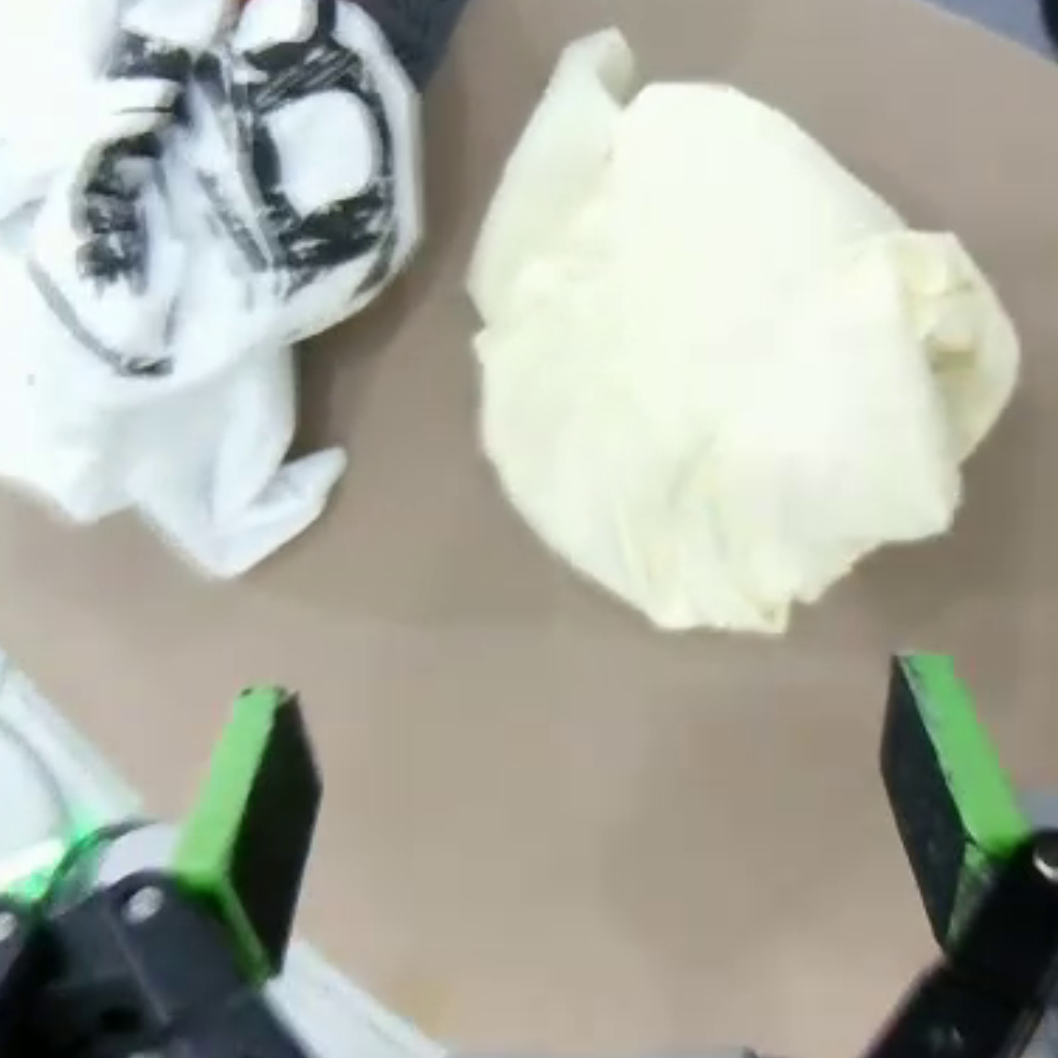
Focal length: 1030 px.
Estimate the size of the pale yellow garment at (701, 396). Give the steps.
True span ≈ 20.7 cm
Edges: (604, 585), (826, 154)
Span in the image = sqrt((826 - 604)^2 + (585 - 154)^2) = 485 px
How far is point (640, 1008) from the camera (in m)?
0.465
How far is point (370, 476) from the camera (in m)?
0.509
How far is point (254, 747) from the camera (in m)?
0.116
